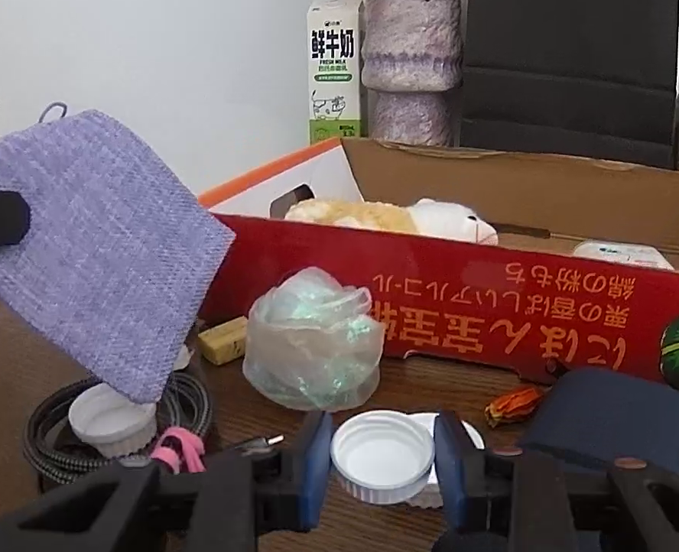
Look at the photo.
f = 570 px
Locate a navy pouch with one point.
(612, 419)
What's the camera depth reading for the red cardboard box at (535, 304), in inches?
about 9.8 inches
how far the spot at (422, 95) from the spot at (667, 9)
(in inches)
about 12.7 inches
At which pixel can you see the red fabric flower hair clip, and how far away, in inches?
There isn't a red fabric flower hair clip in this view.
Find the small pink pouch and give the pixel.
I can't see the small pink pouch here.
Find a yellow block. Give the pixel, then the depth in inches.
(223, 339), 11.8 inches
